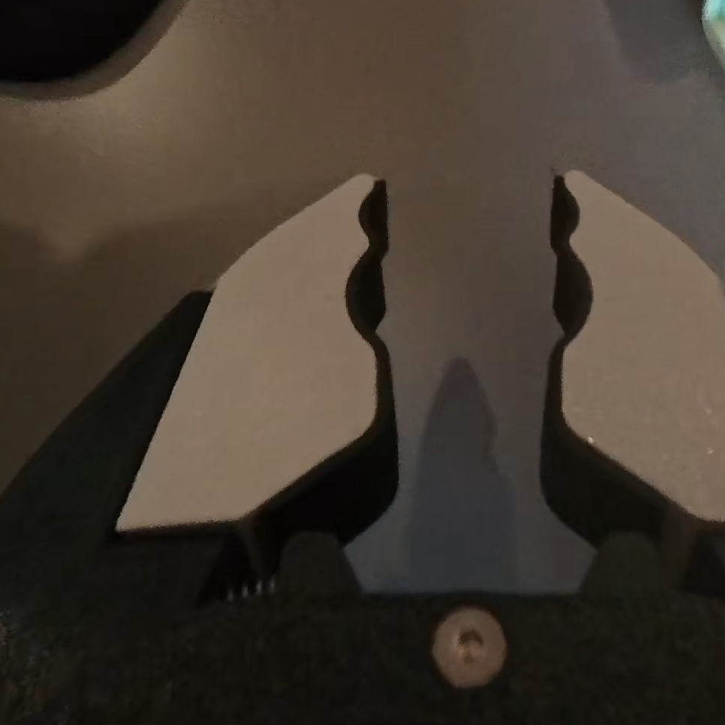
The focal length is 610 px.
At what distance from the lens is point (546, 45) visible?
0.226 meters

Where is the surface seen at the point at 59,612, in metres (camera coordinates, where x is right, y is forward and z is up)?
(-0.026, 0.068, -0.021)

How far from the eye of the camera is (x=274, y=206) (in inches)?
9.11

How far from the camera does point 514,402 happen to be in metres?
0.193

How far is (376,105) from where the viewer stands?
0.235 metres

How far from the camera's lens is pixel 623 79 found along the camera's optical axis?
8.41 inches

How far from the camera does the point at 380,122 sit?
23.2cm

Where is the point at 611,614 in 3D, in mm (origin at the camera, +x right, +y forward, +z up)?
(22, 55, -20)

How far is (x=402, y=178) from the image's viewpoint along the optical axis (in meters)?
0.223

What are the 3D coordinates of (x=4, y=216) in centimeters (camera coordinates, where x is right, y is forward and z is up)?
(-13.5, 25.4, 6.1)

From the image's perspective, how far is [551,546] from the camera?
18.1 centimetres

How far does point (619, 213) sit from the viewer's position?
10.2 centimetres
